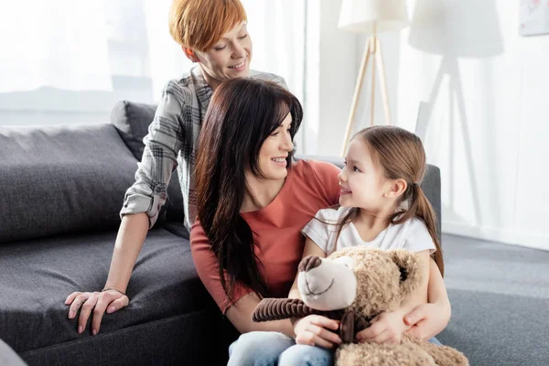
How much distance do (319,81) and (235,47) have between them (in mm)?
2122

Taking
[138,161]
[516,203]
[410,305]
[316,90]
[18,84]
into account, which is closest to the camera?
[410,305]

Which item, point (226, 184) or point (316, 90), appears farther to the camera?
point (316, 90)

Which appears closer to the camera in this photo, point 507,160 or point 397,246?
point 397,246

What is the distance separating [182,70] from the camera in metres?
2.82

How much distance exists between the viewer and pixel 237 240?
1.22 metres

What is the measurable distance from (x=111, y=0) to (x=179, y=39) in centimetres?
137

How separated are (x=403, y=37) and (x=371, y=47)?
0.26 meters

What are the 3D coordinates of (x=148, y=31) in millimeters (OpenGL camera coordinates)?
(-633, 762, -2730)

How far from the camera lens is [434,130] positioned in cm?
326

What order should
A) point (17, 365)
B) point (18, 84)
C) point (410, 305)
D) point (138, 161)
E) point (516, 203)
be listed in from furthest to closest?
point (516, 203), point (18, 84), point (138, 161), point (410, 305), point (17, 365)

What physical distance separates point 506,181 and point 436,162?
435 mm

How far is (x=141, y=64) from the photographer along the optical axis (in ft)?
9.02

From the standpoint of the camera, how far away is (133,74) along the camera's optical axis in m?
2.73

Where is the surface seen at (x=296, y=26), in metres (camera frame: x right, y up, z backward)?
(0.14, 0.96, -3.34)

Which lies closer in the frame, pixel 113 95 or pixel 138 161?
pixel 138 161

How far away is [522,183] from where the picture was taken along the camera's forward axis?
2.89 meters

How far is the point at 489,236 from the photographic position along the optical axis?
10.0 feet

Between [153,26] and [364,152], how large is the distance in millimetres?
1881

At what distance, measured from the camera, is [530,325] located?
6.21ft

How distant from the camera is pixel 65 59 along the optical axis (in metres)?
2.43

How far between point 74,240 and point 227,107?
741mm

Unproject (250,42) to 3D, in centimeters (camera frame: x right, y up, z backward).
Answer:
(-6, 38, -145)
